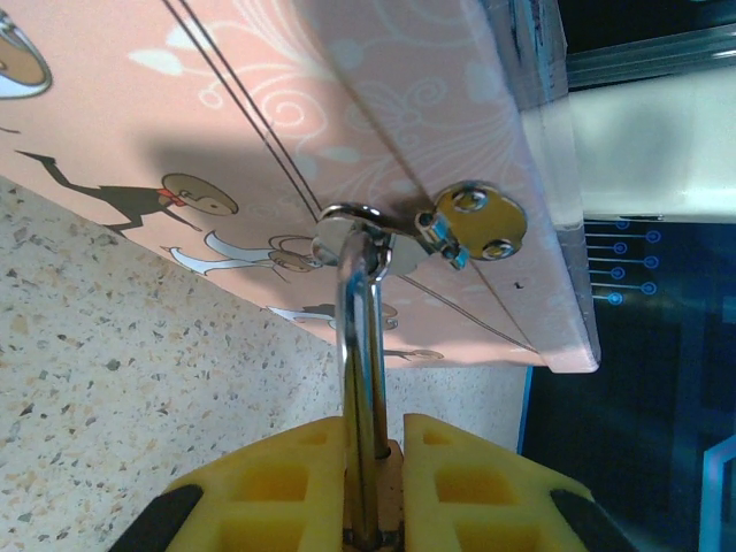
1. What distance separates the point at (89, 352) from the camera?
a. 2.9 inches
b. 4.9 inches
b
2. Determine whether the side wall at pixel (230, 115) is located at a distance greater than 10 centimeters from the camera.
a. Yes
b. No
b
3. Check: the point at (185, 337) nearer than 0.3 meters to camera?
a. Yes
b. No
a
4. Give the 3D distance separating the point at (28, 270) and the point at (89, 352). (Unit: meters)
0.027 meters
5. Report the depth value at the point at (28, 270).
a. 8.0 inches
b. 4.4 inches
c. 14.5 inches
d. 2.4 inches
b
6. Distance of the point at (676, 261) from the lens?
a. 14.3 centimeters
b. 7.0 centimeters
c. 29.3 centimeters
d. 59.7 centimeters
d
